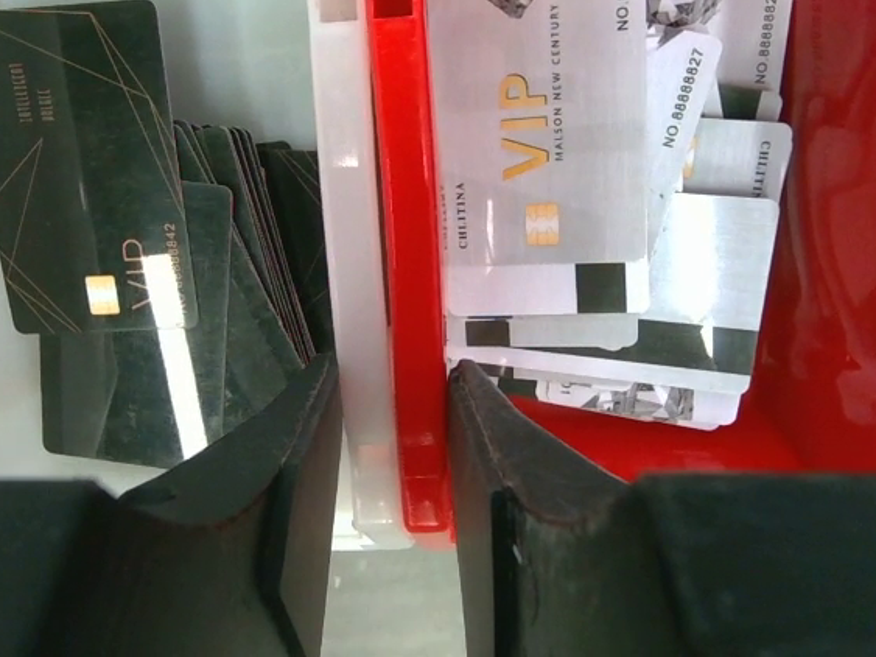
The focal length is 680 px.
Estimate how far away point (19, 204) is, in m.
0.18
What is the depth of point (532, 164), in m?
0.17
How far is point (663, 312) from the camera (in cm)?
18.3
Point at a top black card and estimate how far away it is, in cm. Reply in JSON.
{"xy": [63, 72], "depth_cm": 16.9}
